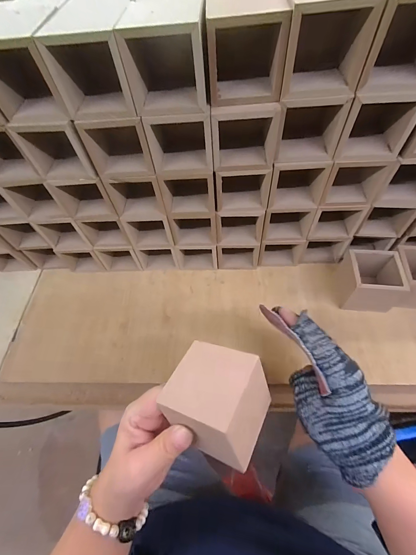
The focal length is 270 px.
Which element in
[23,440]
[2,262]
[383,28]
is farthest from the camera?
[23,440]

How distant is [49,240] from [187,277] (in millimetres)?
209

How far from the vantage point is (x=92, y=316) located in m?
0.404

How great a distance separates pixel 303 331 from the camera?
239 millimetres

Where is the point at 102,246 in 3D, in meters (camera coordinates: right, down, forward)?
(-0.161, -0.047, 0.410)

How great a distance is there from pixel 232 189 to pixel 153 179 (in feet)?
0.466

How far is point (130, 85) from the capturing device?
0.219 meters

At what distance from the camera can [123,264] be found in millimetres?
452

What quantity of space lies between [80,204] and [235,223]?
214 millimetres

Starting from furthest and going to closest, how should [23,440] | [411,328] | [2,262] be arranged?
[23,440] > [2,262] > [411,328]

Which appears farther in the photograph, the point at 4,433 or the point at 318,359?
the point at 4,433

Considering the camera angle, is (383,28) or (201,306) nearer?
(383,28)

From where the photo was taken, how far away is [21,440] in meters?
0.553

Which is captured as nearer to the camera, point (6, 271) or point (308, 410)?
point (308, 410)

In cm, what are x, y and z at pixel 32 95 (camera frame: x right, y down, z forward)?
(-17.1, -17.7, 25.8)

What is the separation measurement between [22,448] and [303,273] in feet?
2.105

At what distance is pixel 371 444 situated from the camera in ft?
0.696

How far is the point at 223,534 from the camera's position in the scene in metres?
0.301

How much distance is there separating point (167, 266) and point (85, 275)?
138mm

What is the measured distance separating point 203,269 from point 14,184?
0.890ft

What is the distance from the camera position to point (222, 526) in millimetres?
319

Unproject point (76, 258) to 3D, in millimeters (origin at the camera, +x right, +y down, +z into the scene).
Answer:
(-223, -32, 455)

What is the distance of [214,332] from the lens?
0.376m
